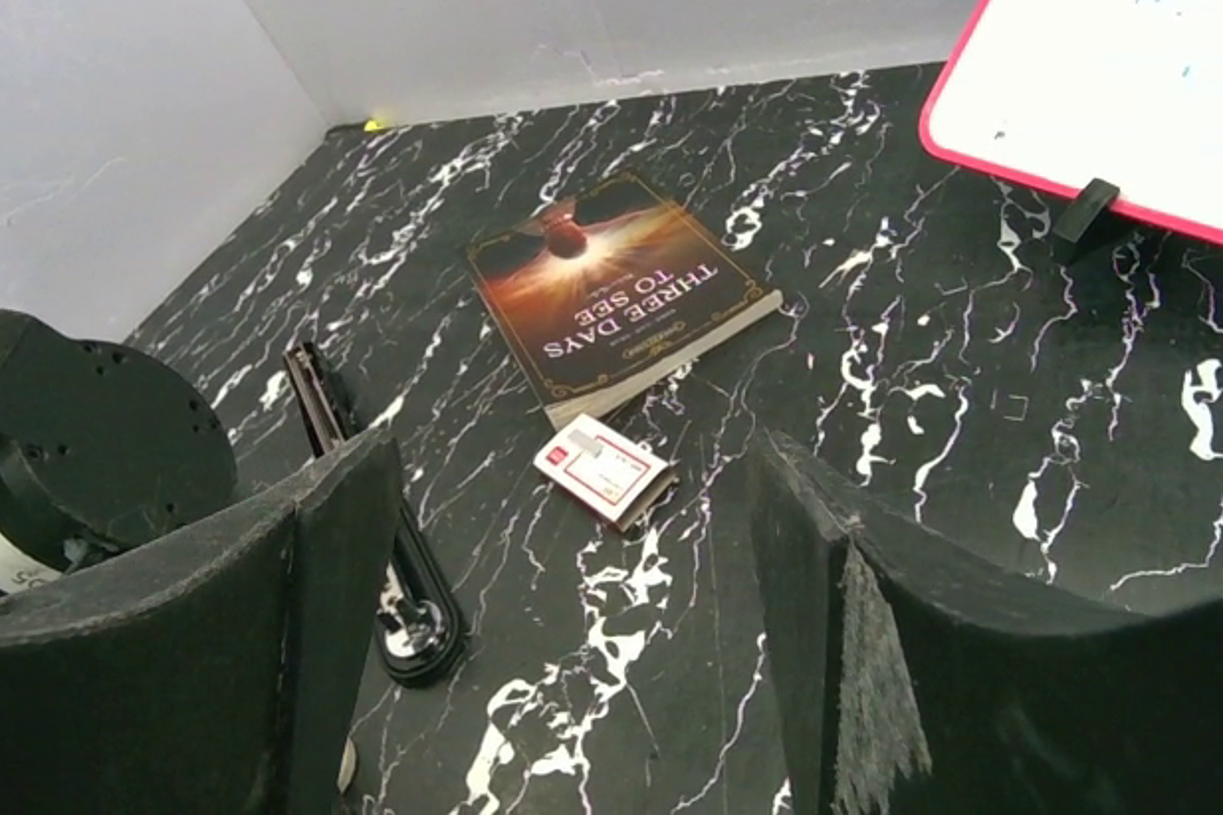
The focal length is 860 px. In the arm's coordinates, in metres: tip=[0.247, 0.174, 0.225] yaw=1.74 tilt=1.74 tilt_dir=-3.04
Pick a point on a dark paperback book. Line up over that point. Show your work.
Dark paperback book: pixel (615, 288)
Spot straight below the gripper: below the picture
Offset right in the picture ~ -0.065 m
Offset up in the picture ~ 0.327 m
Picture right, in the arm's axes = (cos(yaw), sin(yaw)) = (cos(1.74), sin(1.74)) = (-0.168, 0.986)
Picture up, in the arm's axes = (-sin(yaw), cos(yaw)) = (-0.986, -0.168)
Move = offset right * picture right + offset up * picture up = -0.065 * (-0.168, 0.986) + 0.327 * (-0.986, -0.168) = (-0.312, -0.119) m
Goal = tip + move = (0.247, 0.174) + (-0.312, -0.119) = (-0.065, 0.055) m
Distance to move = sqrt((-0.312)**2 + (-0.119)**2) = 0.334 m
Lined up already (within 0.02 m)? 0.334 >= 0.02, so no
